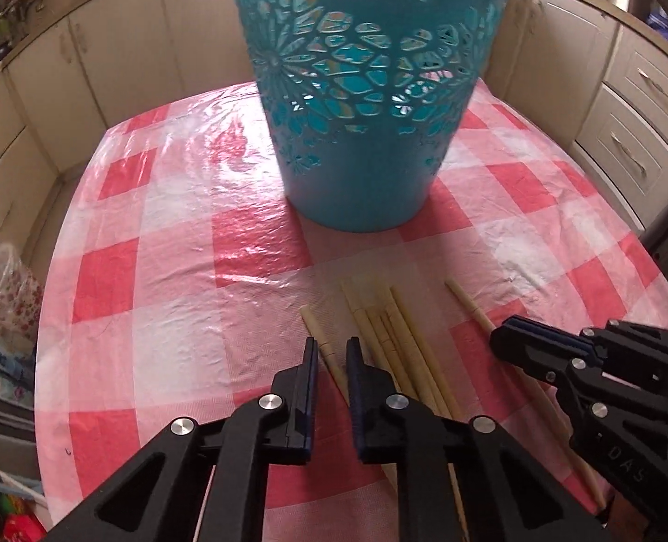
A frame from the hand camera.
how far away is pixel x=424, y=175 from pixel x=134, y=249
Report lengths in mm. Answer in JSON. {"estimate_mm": 182}
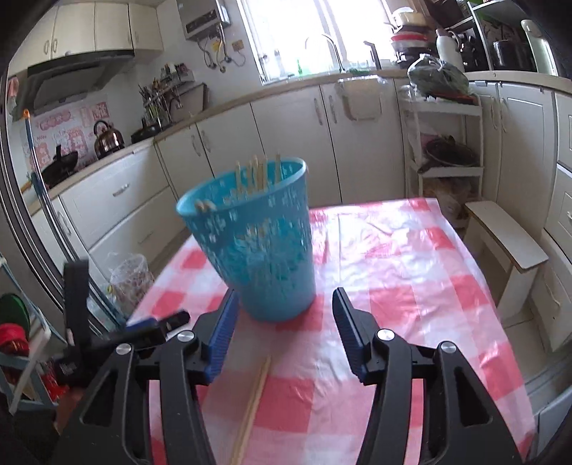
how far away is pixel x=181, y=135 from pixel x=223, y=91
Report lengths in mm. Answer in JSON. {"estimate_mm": 599}
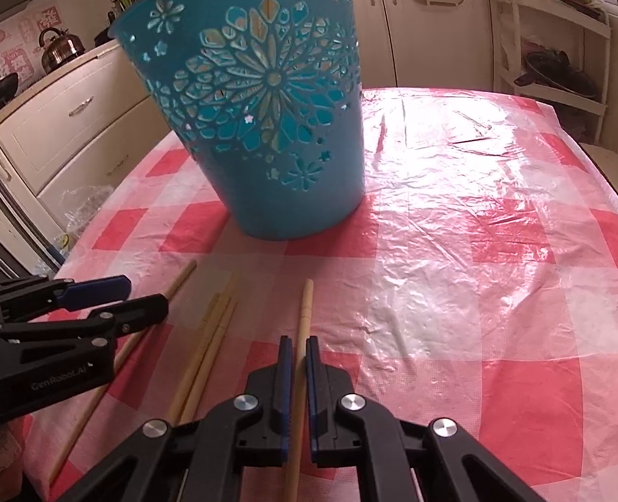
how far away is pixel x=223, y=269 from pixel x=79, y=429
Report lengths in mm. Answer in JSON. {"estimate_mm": 148}
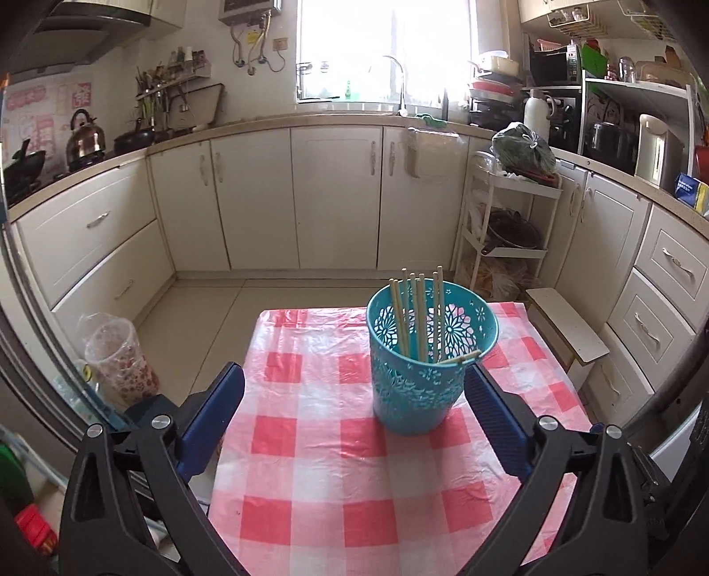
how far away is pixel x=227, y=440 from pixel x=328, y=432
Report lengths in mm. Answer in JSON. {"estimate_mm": 129}
